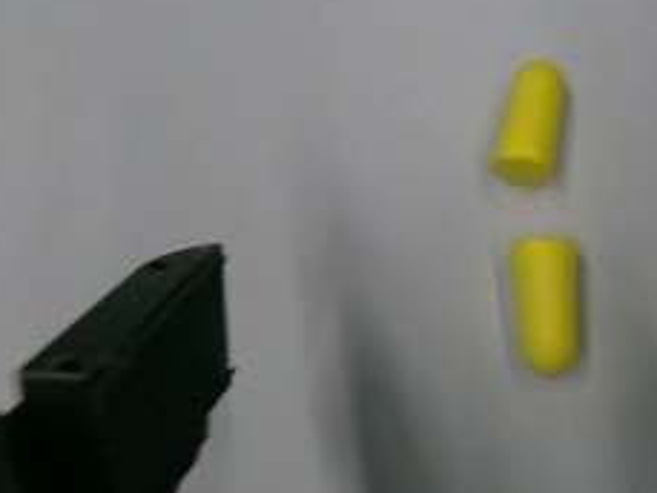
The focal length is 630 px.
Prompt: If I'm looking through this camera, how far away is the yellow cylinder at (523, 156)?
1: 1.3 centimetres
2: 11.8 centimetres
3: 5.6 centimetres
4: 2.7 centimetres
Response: 2

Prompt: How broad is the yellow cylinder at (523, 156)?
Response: 1.1 centimetres

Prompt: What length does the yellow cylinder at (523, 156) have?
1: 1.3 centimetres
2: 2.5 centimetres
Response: 2

